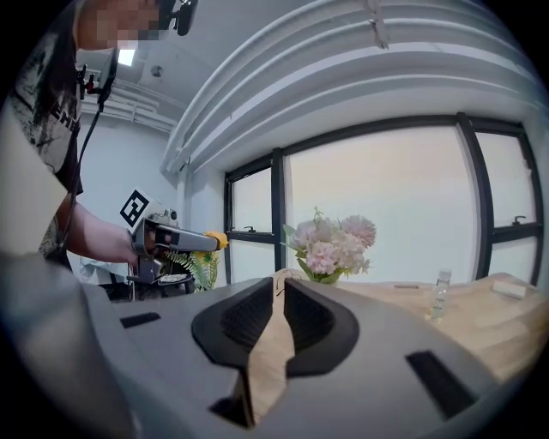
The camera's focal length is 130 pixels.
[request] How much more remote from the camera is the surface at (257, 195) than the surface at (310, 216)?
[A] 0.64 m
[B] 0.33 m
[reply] B
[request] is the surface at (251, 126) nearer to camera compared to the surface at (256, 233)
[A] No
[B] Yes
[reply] B
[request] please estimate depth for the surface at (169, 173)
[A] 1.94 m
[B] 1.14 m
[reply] A
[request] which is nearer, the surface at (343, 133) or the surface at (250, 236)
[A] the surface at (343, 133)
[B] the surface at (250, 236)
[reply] A
